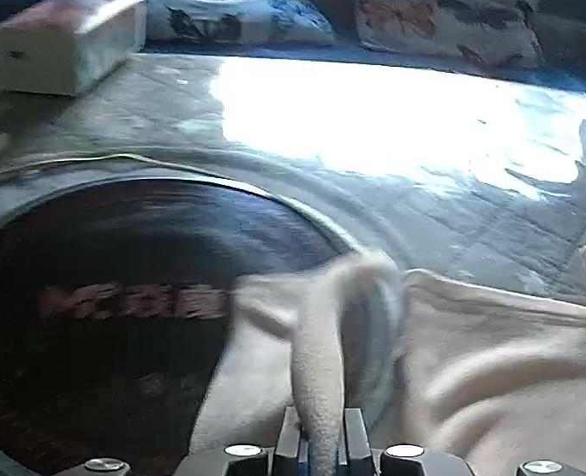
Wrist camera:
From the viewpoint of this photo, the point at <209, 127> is 456 millimetres away.
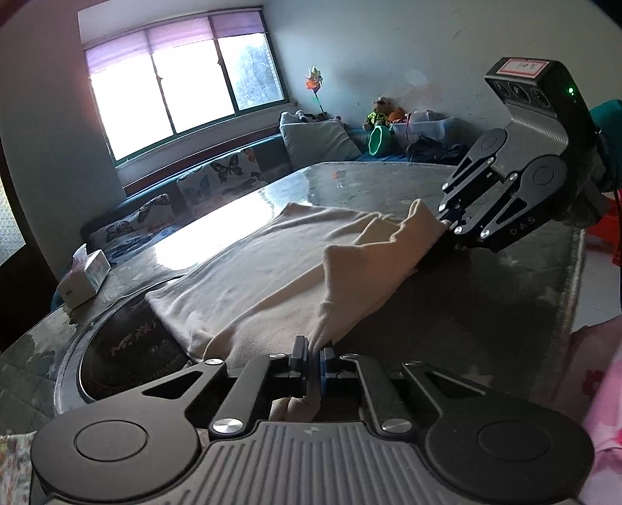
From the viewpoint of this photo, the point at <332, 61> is 2183 millimetres away.
